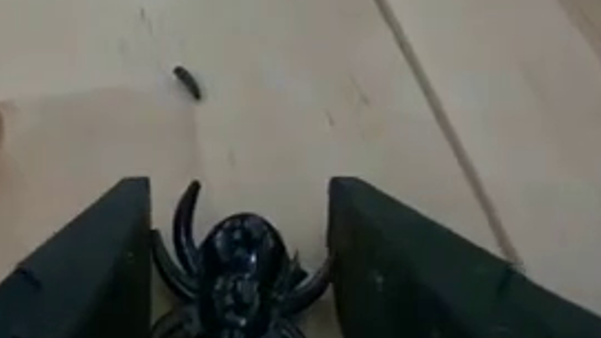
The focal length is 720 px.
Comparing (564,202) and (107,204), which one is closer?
(107,204)

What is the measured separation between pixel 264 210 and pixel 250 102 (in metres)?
0.022

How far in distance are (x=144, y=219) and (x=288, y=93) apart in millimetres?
43

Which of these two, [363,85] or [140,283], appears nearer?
[140,283]

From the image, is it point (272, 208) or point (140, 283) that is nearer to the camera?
point (140, 283)

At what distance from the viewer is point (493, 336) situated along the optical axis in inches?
2.67

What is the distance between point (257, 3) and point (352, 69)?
0.025 meters

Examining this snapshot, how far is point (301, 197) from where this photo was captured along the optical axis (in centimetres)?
11.2

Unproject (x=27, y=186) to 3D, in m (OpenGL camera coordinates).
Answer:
(-0.043, -0.003, -0.109)

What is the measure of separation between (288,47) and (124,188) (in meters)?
0.046

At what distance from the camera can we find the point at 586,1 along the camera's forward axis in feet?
0.473

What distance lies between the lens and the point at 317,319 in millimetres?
104

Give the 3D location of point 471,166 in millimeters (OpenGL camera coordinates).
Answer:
(26, 1, -118)

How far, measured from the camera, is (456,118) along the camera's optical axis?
124 millimetres

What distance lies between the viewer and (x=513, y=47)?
0.443 feet

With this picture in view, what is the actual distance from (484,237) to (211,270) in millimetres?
40

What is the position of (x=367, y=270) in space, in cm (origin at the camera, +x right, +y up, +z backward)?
(0.8, -1.2, -9.3)

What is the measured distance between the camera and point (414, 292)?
0.264 feet

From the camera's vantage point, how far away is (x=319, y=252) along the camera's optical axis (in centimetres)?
10.7

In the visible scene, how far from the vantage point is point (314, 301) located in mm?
104

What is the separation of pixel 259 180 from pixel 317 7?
0.043m
